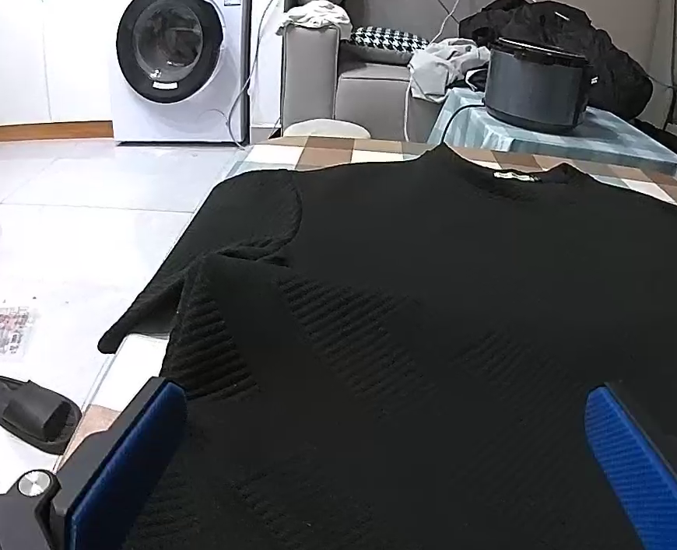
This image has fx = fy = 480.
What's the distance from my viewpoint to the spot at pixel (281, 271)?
Maybe 41.0 centimeters.
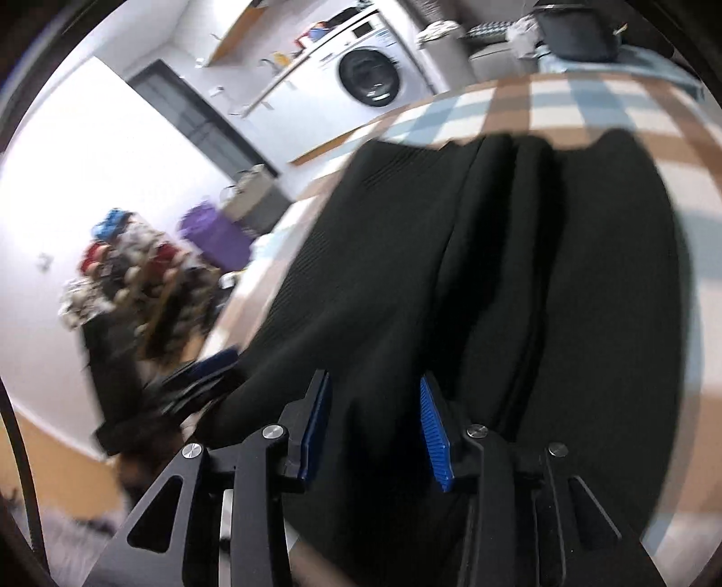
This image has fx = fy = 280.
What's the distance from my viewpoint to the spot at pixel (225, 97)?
Maybe 195.9 centimeters.
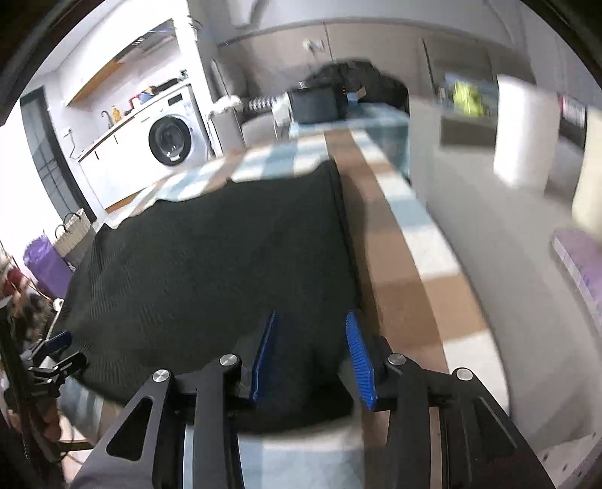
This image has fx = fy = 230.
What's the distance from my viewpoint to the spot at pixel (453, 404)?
Maybe 5.4 centimeters.
